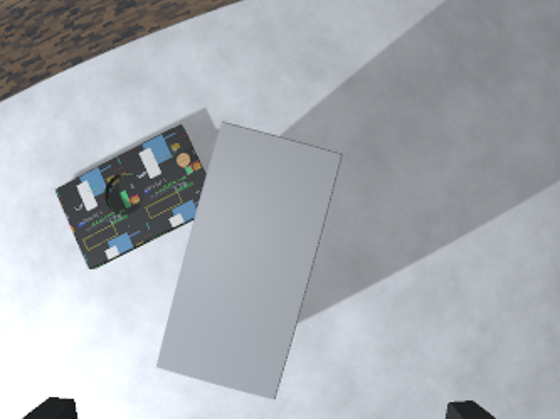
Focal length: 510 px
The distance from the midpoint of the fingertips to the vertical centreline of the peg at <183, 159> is 5.2 inches.
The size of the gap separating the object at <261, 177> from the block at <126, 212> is 0.2 inches.
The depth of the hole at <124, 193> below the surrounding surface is 0.5 inches.
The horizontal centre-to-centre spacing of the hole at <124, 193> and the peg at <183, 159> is 2.5 inches.
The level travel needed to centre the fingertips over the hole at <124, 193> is 6.0 inches.
